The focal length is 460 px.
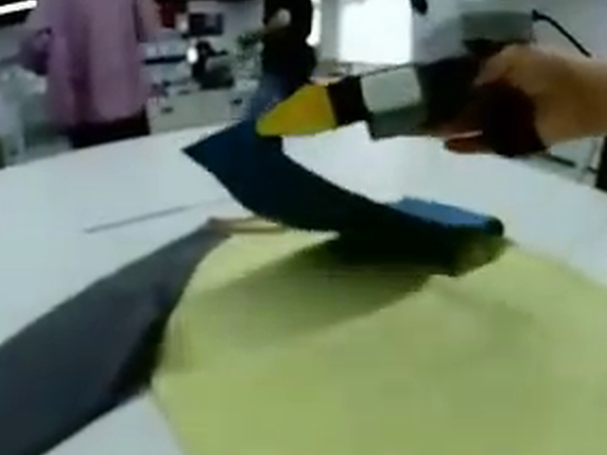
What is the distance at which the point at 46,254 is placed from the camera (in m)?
0.42

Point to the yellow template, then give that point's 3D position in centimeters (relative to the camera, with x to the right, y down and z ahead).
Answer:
(440, 417), at (7.0, 9.5, 21.0)

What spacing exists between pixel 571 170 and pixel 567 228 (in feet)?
14.74

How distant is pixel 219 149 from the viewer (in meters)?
0.29

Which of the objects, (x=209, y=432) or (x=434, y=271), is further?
(x=434, y=271)

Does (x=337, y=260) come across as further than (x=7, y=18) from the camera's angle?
No

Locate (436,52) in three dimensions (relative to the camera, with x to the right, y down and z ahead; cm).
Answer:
(8.5, -11.8, 27.7)

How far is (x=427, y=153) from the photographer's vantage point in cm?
81.0

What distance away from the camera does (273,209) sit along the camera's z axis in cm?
33.3

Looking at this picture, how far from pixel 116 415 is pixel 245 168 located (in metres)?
0.17

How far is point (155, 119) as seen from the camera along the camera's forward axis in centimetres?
230.5

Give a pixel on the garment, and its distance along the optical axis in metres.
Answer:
(11, 395), 0.220 metres

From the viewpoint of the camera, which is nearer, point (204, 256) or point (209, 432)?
point (209, 432)

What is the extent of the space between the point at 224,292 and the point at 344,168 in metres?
0.41

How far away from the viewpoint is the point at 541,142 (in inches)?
10.40

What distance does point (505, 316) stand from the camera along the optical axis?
298 mm

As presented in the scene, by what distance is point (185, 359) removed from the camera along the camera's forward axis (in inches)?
10.11

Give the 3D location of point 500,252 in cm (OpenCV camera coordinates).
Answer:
(18.2, 1.9, 39.5)

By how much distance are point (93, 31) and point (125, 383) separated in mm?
1619
